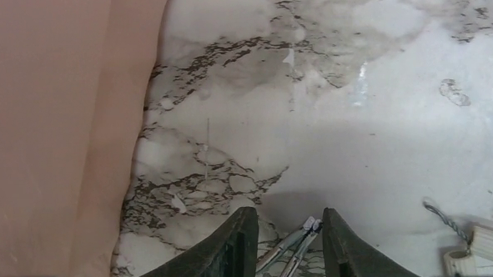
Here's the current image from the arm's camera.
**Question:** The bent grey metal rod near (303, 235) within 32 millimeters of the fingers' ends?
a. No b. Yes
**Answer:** b

